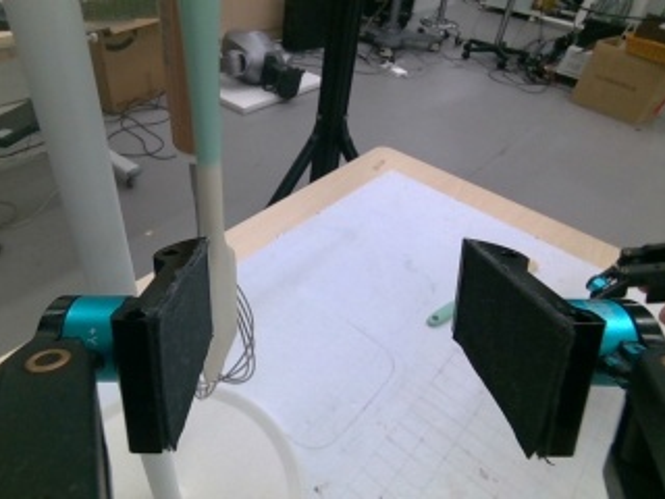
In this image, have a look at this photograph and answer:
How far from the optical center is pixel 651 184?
2.287 metres

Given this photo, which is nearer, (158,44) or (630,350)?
(630,350)

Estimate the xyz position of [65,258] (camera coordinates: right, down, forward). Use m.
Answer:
(-0.861, 0.030, 1.378)

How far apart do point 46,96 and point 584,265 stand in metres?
0.681

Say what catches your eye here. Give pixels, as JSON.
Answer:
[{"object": "spatula blade", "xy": [219, 258]}]

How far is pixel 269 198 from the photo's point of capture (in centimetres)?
179.0

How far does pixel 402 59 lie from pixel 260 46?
126.7cm

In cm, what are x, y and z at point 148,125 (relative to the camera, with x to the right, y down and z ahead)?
(-89.6, -60.3, 211.9)

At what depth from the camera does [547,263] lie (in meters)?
0.640

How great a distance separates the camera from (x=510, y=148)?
2399 mm

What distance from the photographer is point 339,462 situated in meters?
0.386

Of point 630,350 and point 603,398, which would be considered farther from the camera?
point 603,398

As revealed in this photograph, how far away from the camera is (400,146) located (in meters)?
2.276

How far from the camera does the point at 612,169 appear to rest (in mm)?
2353

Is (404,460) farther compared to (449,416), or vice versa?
(449,416)

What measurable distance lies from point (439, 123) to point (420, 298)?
218.3 centimetres

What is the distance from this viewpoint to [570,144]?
8.294ft

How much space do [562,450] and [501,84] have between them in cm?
346.4
